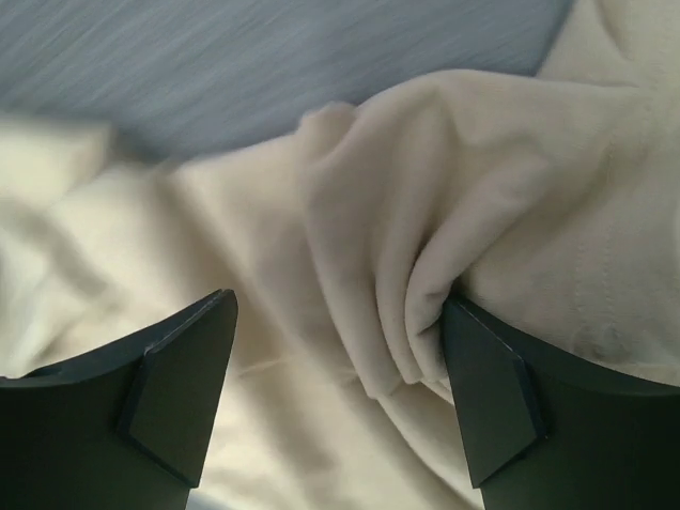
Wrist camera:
[request] Tell me the distance from the camera to the point at [535, 382].
[reply] Roughly 0.08 meters.
[request] 0.13 meters — is the point at [611, 446] closer than that to the camera?
[reply] Yes.
[request] What is the true 3D distance from the point at [141, 80] to the point at [19, 39]?
[reply] Roughly 0.10 meters.
[request] Quick one: how much further out is the point at [19, 39] than the point at [141, 80]?
[reply] Roughly 0.03 meters.
[request] For this image, is the camera closer to the point at [286, 132] or not, when compared with the point at [488, 125]?
[reply] No.
[request] I want to know how far the point at [217, 431] is from the point at [488, 125].
[reply] Roughly 0.19 meters.
[request] From the camera, how far is the point at [217, 431]?
[reply] Roughly 0.21 meters.
